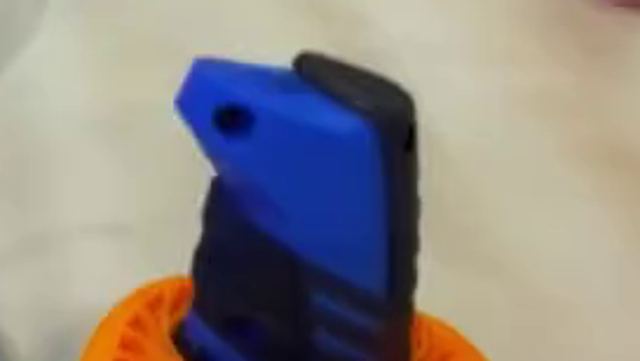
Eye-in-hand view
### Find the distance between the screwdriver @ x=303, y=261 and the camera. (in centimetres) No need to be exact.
16 centimetres from the camera.

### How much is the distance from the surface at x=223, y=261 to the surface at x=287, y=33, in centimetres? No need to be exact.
Close to 57 centimetres.

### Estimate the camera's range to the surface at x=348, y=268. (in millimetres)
I'd estimate 158 millimetres.

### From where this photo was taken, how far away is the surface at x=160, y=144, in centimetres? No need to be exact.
It's roughly 65 centimetres from the lens.

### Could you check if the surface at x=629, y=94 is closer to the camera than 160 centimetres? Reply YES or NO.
YES

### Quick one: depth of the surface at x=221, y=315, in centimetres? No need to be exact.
Maybe 16 centimetres.

